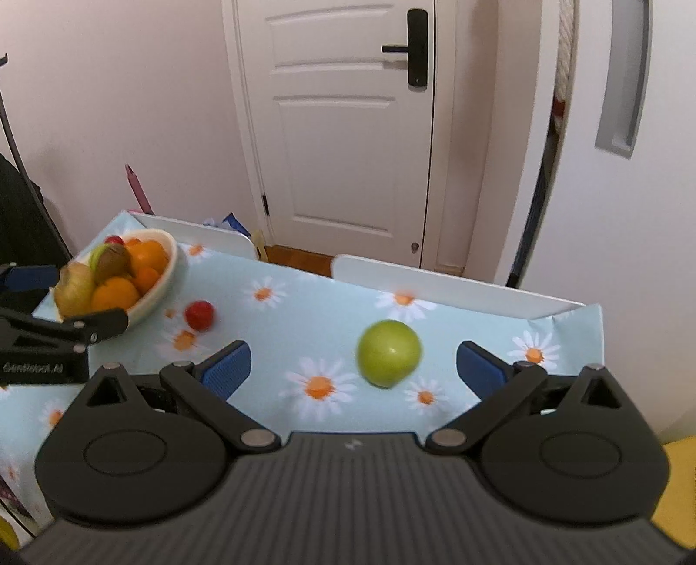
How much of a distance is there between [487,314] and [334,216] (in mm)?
1198

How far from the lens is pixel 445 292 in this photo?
319 mm

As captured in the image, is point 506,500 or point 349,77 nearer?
point 506,500

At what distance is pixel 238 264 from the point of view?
39.5 cm

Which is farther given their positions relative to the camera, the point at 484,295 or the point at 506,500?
the point at 484,295

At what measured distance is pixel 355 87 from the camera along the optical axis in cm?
104.1

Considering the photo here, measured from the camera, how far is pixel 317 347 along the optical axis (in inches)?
11.80

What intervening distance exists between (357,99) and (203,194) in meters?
0.716

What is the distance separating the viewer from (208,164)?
1.198 m

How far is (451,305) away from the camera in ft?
1.064

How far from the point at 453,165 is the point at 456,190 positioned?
0.344ft

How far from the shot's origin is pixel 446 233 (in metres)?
1.296

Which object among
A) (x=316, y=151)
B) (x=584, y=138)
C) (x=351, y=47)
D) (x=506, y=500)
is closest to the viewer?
(x=506, y=500)

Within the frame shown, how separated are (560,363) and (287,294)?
0.955 feet

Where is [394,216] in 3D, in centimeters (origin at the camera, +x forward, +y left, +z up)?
(133.5, -18.3, 21.1)

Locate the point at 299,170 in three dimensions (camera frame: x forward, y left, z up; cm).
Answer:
(135.7, 22.5, 42.0)

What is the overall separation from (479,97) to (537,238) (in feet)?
2.667

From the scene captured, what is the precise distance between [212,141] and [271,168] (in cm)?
31.3

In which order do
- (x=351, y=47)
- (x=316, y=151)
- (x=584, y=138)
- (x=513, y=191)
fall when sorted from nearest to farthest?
(x=584, y=138), (x=513, y=191), (x=351, y=47), (x=316, y=151)

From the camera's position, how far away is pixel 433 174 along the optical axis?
1.151 m

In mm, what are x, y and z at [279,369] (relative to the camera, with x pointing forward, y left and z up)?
(281, 66, -94)

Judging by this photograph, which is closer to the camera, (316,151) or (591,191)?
(591,191)

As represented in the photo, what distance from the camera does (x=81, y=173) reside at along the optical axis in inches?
26.40
